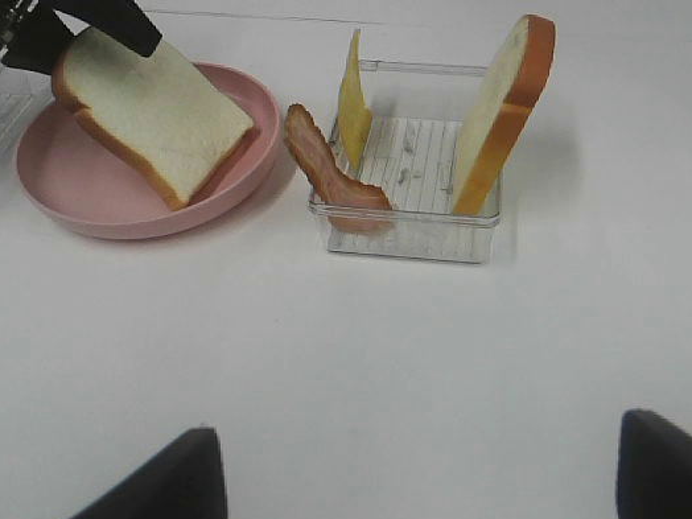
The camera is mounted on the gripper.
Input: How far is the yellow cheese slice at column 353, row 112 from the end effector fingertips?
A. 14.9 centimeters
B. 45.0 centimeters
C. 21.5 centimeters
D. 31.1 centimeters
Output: B
